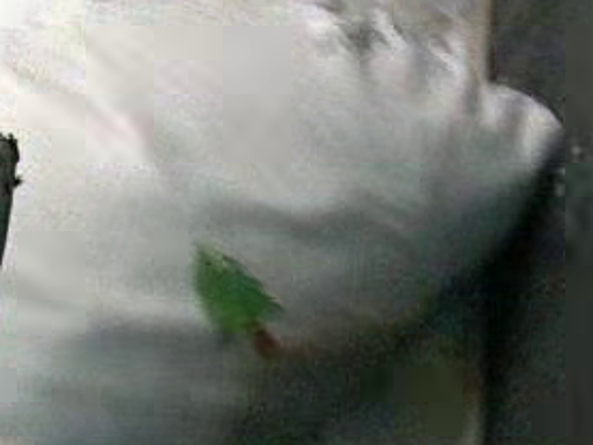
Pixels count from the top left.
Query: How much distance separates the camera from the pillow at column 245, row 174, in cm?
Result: 41.8 centimetres
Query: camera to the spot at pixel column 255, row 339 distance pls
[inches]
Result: 15.4 inches
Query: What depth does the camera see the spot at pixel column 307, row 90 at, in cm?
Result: 47.9 centimetres
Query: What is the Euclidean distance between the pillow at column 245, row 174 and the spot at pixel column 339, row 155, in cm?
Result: 6.1 centimetres
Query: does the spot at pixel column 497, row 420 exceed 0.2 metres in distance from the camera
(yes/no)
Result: Yes
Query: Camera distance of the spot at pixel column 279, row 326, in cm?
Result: 40.0 centimetres
